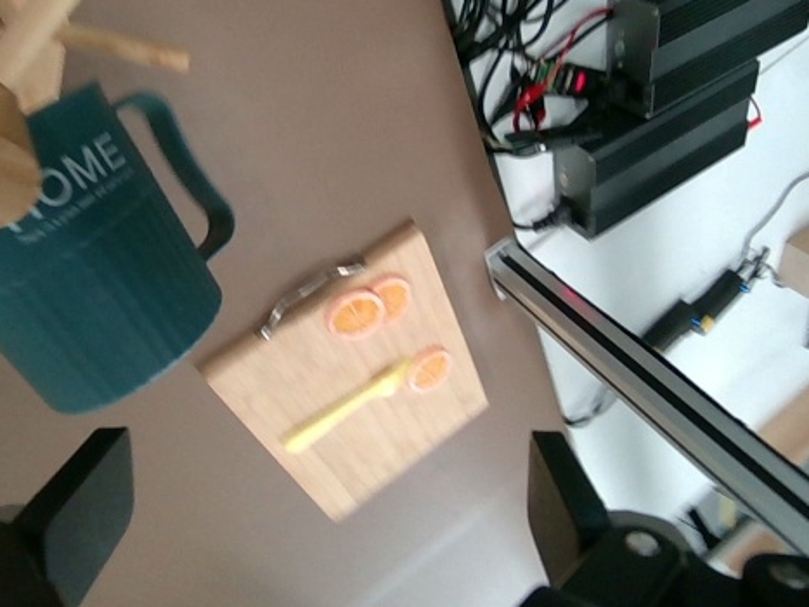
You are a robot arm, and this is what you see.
Distance of the cup located at (56, 269) from the gripper fingertips?
1. 0.111 meters
2. 0.050 meters
3. 0.075 meters
1.
